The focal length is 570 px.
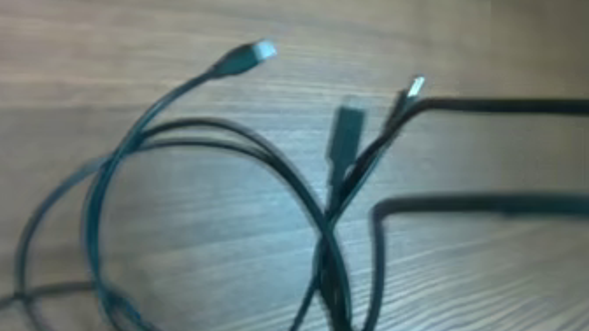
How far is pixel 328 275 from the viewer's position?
0.386 meters

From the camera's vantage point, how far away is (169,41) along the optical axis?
12.71 inches

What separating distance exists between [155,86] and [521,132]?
37.1cm

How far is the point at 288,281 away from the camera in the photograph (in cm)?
36.8

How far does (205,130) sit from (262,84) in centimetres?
4.9

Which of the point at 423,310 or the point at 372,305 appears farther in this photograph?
the point at 423,310

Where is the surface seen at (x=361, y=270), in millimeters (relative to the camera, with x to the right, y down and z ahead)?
(49, 75, 406)

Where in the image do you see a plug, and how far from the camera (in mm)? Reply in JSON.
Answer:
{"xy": [256, 56], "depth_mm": 357}

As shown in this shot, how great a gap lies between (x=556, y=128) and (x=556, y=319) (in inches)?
8.16

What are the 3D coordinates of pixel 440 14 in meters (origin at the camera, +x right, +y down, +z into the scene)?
(0.124, -0.127, 0.468)

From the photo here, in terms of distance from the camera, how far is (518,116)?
53.8 cm

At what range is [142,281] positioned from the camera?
1.021 feet

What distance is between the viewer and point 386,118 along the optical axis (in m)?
0.425

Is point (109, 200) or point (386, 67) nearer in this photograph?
point (109, 200)

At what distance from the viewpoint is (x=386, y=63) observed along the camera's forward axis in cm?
42.6

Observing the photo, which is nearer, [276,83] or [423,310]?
[276,83]

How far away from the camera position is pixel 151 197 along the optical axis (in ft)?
1.035

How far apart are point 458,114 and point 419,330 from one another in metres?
0.184
